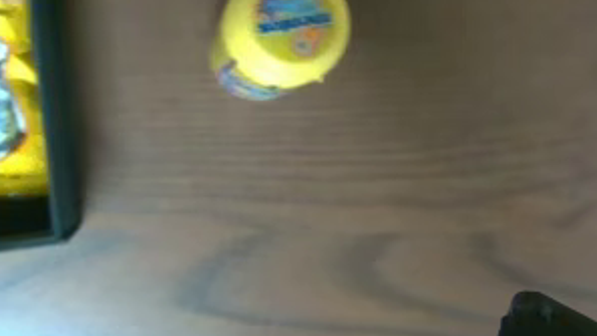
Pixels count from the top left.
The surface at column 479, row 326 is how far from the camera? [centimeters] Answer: That's 40.9 cm.
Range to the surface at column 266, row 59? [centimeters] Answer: Roughly 28.8 cm from the viewpoint.
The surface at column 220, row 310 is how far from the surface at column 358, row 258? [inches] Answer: Best guess: 3.3 in.
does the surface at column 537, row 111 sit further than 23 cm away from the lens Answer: yes
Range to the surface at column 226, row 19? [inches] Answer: Close to 11.6 in.
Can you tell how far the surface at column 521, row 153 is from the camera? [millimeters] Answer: About 418 mm from the camera.
